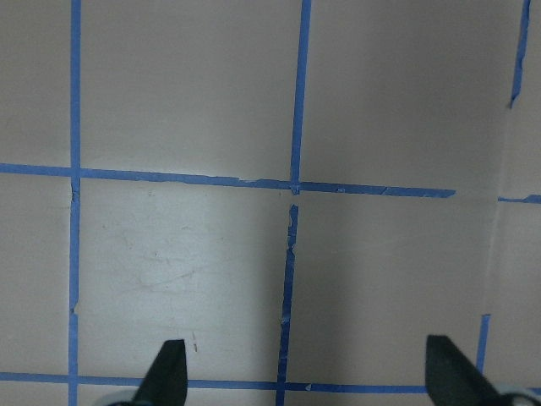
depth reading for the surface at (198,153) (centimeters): 43
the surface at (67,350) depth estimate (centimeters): 46
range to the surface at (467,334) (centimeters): 48
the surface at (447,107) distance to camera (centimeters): 44
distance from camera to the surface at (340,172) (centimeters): 44
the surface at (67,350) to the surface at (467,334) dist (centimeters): 48
